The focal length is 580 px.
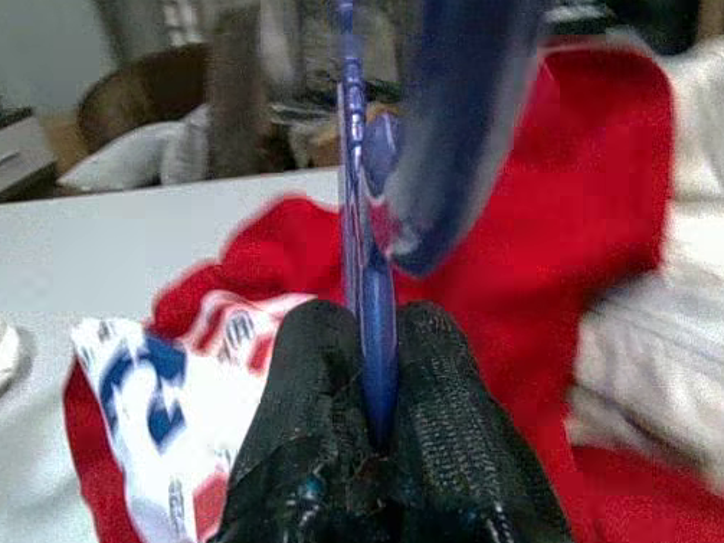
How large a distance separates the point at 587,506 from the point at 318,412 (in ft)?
0.459

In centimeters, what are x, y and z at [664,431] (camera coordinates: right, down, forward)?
(10.0, 5.3, 19.4)

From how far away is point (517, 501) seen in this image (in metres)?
0.058

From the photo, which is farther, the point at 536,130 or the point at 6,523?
the point at 6,523

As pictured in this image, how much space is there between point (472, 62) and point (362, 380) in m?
0.042

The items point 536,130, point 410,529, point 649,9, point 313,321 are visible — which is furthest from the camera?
point 649,9

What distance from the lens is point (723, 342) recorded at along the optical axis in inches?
7.58

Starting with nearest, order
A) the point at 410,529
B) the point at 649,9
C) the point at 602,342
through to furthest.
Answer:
the point at 410,529
the point at 602,342
the point at 649,9

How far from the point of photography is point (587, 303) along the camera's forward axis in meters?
0.209

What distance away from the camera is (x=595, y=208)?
0.731 ft

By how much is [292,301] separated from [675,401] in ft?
0.508

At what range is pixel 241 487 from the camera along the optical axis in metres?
0.061

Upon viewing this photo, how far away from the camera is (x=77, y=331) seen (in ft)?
0.777

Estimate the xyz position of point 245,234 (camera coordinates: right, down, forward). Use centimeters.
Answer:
(-6.4, -2.0, 31.1)

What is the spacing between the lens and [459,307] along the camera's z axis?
21.4 centimetres

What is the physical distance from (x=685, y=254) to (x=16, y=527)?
0.336 m

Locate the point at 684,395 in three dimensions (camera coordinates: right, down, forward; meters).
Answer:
(0.106, 0.041, 0.193)

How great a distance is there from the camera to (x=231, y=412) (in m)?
0.180

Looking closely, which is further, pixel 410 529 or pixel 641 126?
pixel 641 126

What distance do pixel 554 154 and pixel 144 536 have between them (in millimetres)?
206

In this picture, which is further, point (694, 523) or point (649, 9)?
point (649, 9)

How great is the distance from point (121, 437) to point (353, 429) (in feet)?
0.479

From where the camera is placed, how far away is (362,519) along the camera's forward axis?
5.8cm
